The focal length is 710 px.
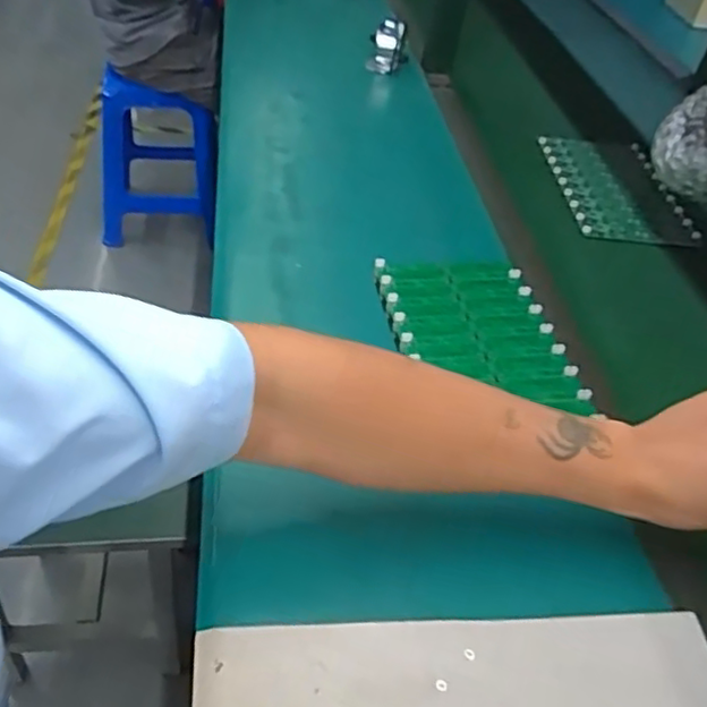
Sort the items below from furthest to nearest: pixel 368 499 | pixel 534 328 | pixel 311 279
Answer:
1. pixel 311 279
2. pixel 534 328
3. pixel 368 499

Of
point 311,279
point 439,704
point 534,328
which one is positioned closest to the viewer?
point 439,704

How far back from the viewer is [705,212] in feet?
2.823

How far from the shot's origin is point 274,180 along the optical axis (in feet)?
2.745

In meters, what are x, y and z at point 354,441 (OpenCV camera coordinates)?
(-0.002, 0.051, 0.393)

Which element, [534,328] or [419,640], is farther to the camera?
[534,328]

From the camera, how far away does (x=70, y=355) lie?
0.982 ft

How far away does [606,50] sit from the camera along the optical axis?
1384mm

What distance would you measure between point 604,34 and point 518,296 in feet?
3.126

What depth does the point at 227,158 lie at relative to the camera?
0.856 meters

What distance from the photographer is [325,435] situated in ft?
1.274

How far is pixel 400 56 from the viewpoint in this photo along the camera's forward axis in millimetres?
1121

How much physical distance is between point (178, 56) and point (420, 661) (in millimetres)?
1636

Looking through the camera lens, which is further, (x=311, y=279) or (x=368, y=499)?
(x=311, y=279)

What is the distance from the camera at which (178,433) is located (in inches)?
13.17

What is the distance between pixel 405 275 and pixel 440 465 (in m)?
0.306

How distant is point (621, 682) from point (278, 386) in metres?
0.264

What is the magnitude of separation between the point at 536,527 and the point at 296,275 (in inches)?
14.08

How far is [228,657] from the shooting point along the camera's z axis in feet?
1.287

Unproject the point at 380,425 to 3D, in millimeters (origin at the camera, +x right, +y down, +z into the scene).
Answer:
(13, 42, 394)

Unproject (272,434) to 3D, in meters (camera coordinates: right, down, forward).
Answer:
(-0.047, 0.047, 0.387)

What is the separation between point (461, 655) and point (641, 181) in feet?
2.352

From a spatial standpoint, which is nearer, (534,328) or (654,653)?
(654,653)
